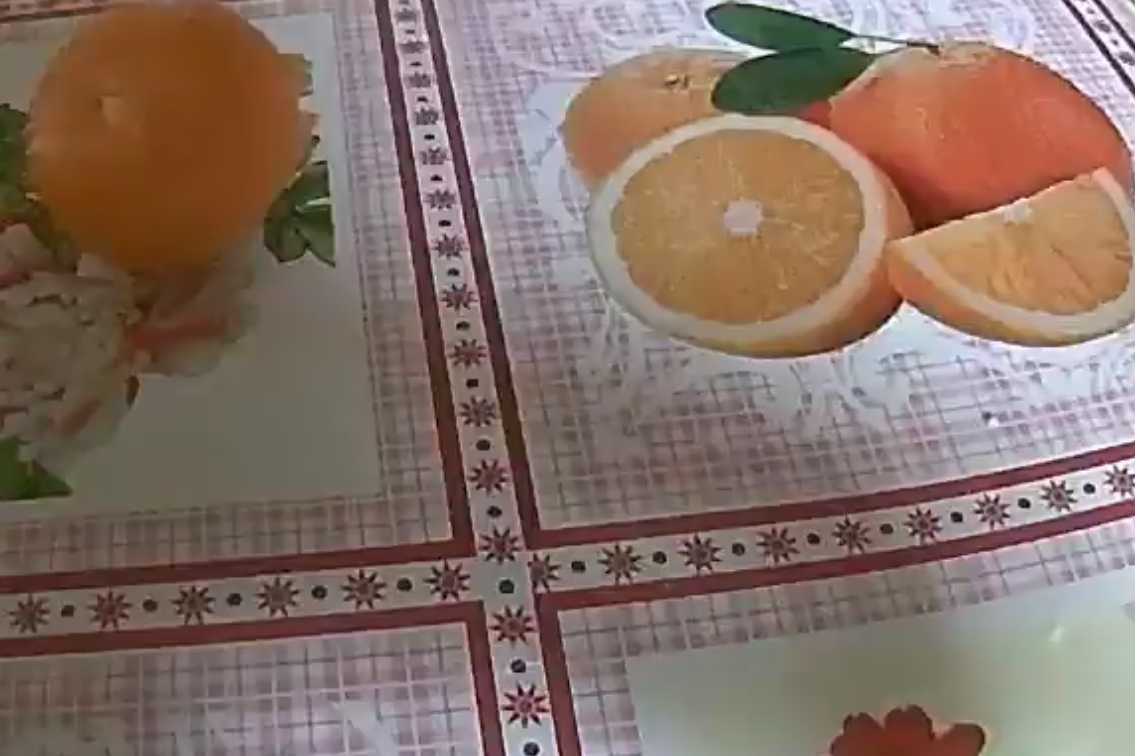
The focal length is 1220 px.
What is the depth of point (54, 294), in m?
0.157
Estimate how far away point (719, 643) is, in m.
0.126
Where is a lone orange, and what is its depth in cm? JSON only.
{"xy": [171, 135], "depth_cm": 13.8}
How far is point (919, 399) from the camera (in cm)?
14.1
